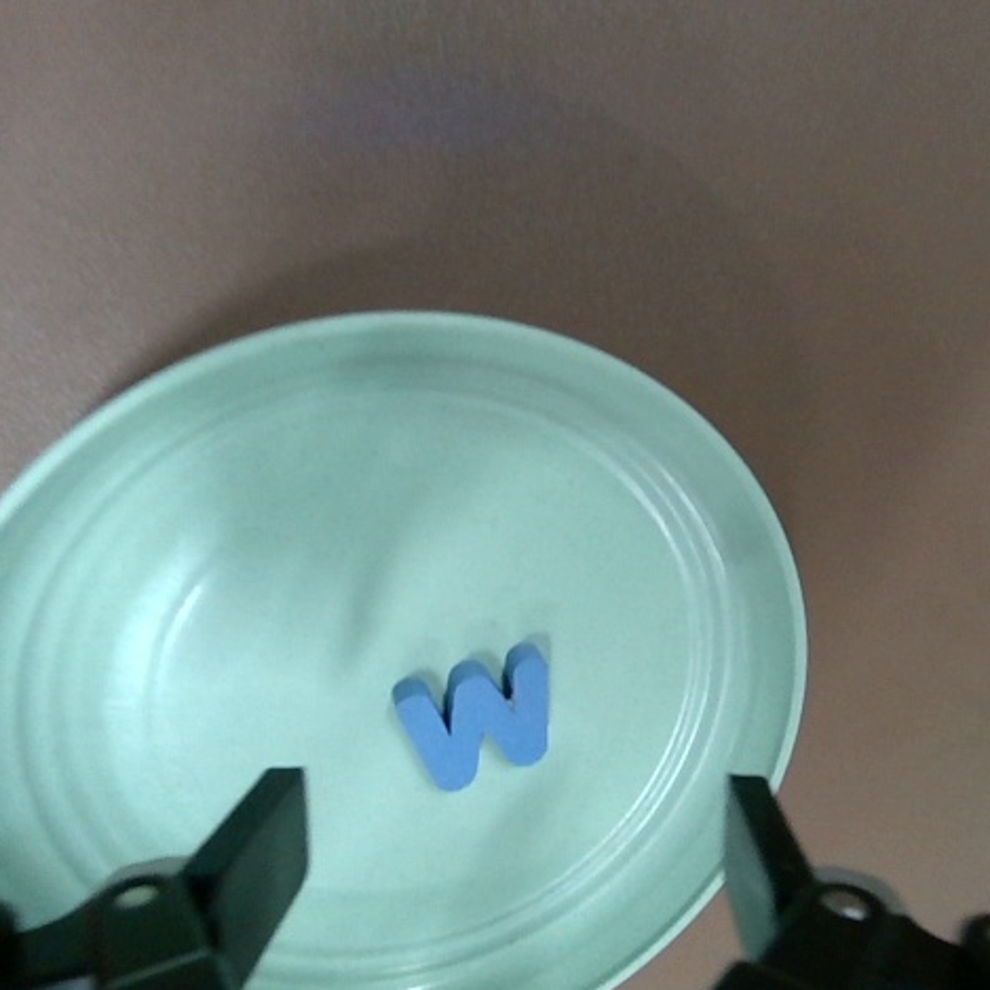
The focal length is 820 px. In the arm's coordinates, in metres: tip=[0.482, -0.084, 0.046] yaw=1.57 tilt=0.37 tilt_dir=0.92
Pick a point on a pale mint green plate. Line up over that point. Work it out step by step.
Pale mint green plate: at (205, 549)
Spot straight below the gripper: (476, 715)
Gap right in the picture ≈ -0.056 m
Gap up in the picture ≈ 0.049 m
Picture right, in the arm's axes = (cos(yaw), sin(yaw)) = (cos(1.57), sin(1.57)) = (0.001, 1.000)
Picture up, in the arm's axes = (-sin(yaw), cos(yaw)) = (-1.000, 0.001)
Move = gap right · picture right + gap up · picture up = -0.056 · (0.001, 1.000) + 0.049 · (-1.000, 0.001) = (-0.049, -0.056) m
Target = tip + move = (0.482, -0.084) + (-0.049, -0.056) = (0.433, -0.140) m
Length of the move = √((-0.049)² + (-0.056)²) = 0.074 m
Lined up before the move (within 0.02 m)? 0.074 ≥ 0.02, so no
